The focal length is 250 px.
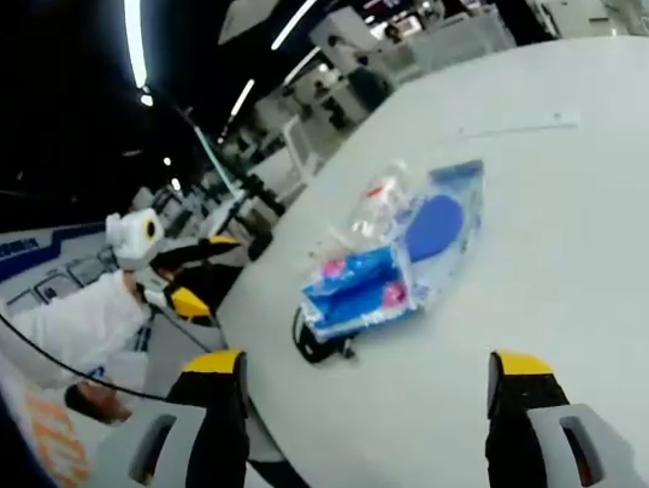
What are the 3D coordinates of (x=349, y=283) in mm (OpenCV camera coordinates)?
(27, 43, 276)

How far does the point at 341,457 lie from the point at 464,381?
142mm

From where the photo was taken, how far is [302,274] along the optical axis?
46.5cm

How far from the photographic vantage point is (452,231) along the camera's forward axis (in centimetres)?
26.2

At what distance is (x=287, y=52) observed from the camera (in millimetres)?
3727

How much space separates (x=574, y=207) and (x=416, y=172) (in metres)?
0.28

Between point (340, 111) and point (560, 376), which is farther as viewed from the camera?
point (340, 111)

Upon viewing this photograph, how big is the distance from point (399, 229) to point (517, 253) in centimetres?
16.4

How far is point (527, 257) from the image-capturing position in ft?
0.60

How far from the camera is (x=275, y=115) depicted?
445.9 cm

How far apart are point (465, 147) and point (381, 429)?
422mm

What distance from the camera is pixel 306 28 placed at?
339.5cm

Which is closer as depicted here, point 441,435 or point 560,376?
point 560,376

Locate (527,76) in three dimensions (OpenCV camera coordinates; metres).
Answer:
(0.447, -0.391, 0.345)

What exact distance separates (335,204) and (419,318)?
372 mm

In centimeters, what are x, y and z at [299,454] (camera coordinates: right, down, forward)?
(-4.0, 23.8, 21.6)

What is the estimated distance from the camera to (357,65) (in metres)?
2.95

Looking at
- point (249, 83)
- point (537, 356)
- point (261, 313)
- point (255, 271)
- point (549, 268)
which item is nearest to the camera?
point (537, 356)

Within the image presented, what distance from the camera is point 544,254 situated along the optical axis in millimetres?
170

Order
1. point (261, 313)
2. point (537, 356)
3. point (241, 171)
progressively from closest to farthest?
point (537, 356) → point (261, 313) → point (241, 171)

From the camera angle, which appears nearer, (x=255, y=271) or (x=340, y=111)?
(x=255, y=271)

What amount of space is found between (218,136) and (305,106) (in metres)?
1.84

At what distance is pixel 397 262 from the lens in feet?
0.79
